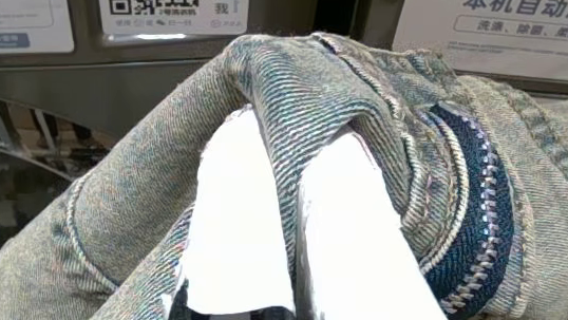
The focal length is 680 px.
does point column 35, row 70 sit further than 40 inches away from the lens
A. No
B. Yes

A. No

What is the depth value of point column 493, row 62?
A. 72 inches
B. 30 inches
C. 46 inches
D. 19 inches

D. 19 inches

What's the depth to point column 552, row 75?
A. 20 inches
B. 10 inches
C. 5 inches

A. 20 inches

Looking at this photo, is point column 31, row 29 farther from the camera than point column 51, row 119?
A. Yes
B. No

B. No

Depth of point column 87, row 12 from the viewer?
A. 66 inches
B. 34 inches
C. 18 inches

C. 18 inches

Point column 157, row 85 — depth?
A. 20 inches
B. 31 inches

A. 20 inches

